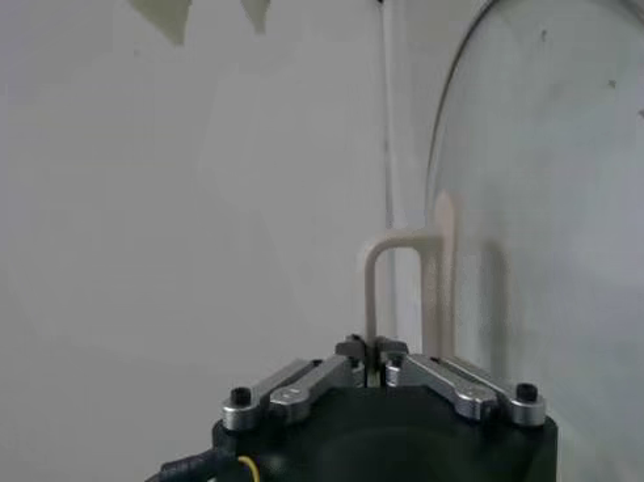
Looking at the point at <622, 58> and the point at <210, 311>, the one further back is the point at <210, 311>.
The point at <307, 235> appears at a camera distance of 57.4 centimeters.
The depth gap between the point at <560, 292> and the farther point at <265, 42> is 40.1 centimeters.
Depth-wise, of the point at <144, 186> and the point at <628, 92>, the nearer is the point at <628, 92>.
